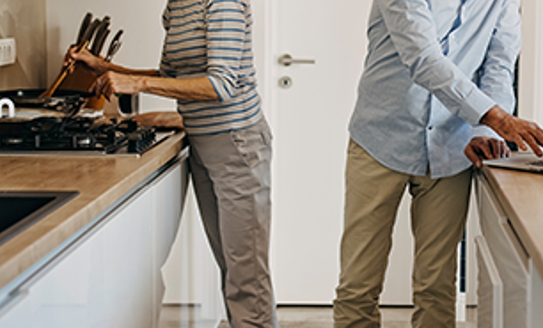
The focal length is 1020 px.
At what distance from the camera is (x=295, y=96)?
444 centimetres

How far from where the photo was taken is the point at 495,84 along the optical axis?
2.91 meters

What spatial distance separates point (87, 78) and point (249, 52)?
0.88m

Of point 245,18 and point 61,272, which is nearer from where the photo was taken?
point 61,272

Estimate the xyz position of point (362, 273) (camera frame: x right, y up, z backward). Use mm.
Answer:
(268, -321, -2994)

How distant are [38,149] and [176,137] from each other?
440mm

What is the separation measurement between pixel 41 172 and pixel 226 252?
0.61 metres

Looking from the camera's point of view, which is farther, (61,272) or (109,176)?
(109,176)

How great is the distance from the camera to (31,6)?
356 centimetres

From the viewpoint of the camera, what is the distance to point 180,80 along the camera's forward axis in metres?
2.77

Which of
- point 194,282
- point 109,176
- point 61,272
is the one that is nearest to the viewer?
point 61,272

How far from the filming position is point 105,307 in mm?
2378

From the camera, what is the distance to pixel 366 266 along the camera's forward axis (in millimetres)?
2989

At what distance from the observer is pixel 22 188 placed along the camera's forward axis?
7.73 ft

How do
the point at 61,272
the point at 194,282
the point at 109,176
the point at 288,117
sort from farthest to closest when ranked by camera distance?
the point at 288,117, the point at 194,282, the point at 109,176, the point at 61,272

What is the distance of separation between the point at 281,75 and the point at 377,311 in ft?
5.45

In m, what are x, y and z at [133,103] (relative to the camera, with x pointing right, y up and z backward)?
(-0.48, 0.22, -3.71)

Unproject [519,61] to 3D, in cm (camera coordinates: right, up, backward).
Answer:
(102, 42, -410)

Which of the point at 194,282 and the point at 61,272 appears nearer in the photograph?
the point at 61,272

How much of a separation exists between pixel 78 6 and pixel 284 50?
1.03 metres

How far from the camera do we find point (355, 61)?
4394mm

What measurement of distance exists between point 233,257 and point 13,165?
0.65 metres

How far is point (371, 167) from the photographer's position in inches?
115
